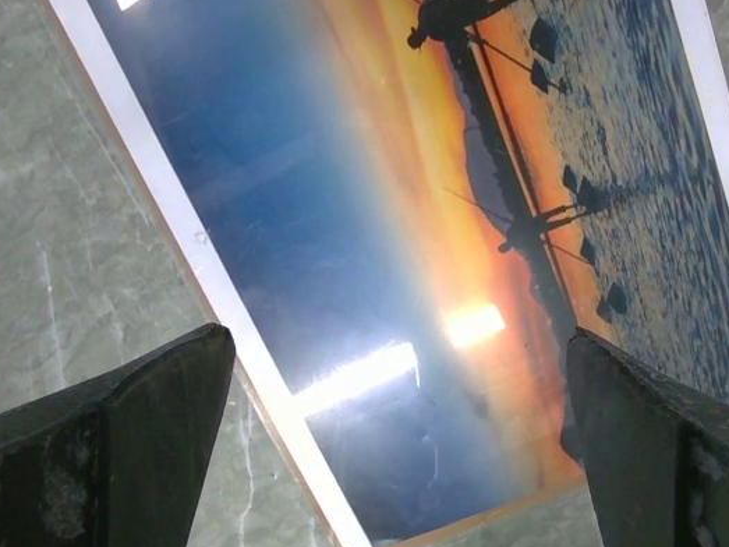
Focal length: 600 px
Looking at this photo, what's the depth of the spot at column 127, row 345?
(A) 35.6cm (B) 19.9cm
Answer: A
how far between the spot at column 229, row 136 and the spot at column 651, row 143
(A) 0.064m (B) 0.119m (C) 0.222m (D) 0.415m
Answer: C
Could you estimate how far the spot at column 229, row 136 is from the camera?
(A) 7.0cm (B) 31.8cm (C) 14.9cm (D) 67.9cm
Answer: B
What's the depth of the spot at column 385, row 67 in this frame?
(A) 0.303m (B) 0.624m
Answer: A
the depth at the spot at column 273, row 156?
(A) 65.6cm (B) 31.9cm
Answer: B
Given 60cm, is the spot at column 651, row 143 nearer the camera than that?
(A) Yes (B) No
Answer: A
